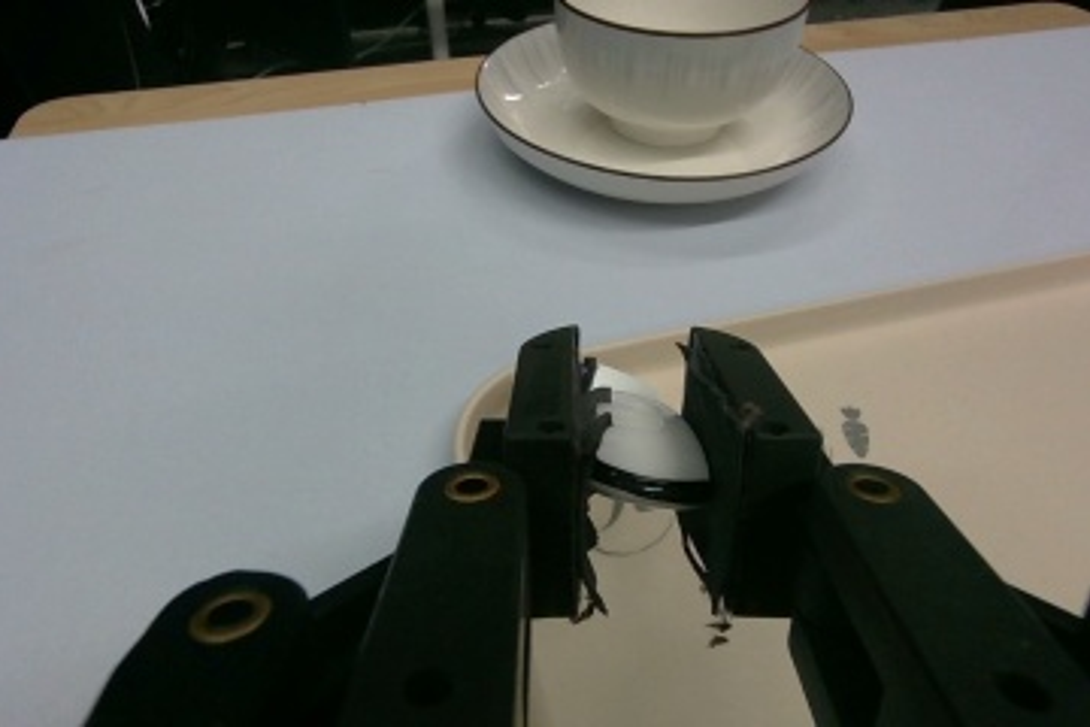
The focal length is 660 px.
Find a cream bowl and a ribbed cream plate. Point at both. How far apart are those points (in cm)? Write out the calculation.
Cream bowl: pixel (676, 62), depth: about 26.2 cm
Ribbed cream plate: pixel (555, 131), depth: about 33.2 cm
Difference in the image plane: about 5.0 cm
Depth difference = 33.2 - 26.2 = 7.0 cm
Straight-line distance = sqrt(difference in the image plane^2 + depth difference^2) = sqrt(5.0^2 + 7.0^2) = 8.6 cm
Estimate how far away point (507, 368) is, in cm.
21.1
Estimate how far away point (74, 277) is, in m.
0.264
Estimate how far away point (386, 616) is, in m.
0.054
